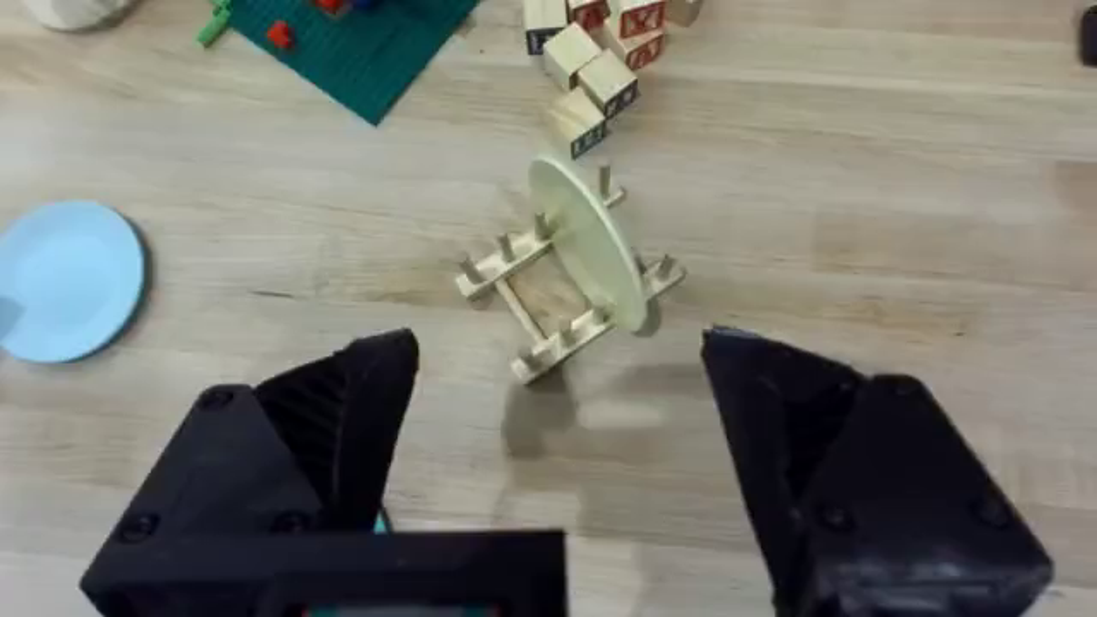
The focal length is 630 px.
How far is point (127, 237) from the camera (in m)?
0.44
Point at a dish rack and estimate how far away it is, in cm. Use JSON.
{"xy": [552, 317], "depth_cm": 41.9}
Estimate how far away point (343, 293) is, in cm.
42.9
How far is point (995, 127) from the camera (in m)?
0.43
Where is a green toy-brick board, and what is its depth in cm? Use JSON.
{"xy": [343, 41], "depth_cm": 46.3}
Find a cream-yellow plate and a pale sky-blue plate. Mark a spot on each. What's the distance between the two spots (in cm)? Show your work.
Cream-yellow plate: at (590, 240), depth ~ 34.7 cm
Pale sky-blue plate: at (64, 280), depth ~ 43.7 cm
Gap in the image plane ~ 36.3 cm
Depth gap = 43.7 - 34.7 = 9.0 cm
Total distance = sqrt(gap in the image plane**2 + depth gap**2) = sqrt(36.3**2 + 9.0**2) = 37.4 cm
